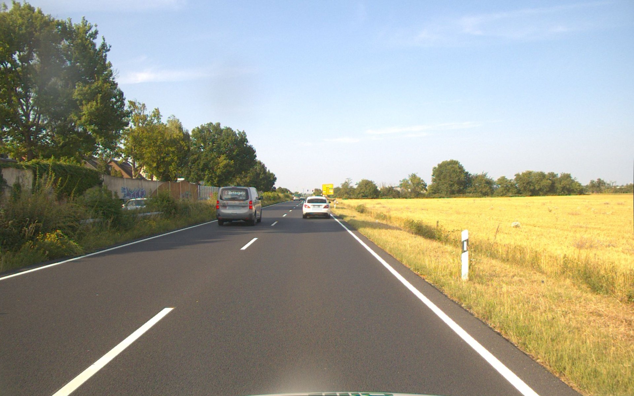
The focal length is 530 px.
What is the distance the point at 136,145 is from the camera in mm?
74709

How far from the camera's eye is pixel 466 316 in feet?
22.1

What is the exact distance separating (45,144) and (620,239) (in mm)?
48713

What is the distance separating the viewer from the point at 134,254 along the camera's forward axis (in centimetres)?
1354

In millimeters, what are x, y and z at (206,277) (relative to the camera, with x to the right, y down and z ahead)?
(-2135, 1448, 9855)

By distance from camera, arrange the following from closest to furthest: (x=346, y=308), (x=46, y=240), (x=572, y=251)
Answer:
1. (x=346, y=308)
2. (x=46, y=240)
3. (x=572, y=251)

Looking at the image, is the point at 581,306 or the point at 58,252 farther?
the point at 58,252

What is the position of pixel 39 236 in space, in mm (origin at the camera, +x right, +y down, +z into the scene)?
(-6916, 967, 13054)

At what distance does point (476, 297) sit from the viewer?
772cm

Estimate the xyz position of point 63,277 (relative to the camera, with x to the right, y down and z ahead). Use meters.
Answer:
(-4.76, 1.45, 9.81)

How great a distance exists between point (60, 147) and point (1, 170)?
1697 centimetres

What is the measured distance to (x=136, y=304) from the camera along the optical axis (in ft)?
24.4

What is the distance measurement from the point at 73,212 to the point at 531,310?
11555mm

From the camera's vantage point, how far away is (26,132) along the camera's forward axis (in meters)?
47.6

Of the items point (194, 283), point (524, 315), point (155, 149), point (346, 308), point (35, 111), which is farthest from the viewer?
point (155, 149)

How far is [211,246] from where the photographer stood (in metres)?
15.8

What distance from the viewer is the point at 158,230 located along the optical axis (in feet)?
70.4

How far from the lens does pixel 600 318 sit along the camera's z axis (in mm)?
7129

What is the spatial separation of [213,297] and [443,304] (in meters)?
3.33

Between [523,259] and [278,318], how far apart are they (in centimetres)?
1285

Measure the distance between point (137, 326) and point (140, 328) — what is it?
18 cm

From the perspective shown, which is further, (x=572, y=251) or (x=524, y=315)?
(x=572, y=251)

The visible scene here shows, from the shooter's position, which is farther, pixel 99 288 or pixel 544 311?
pixel 99 288
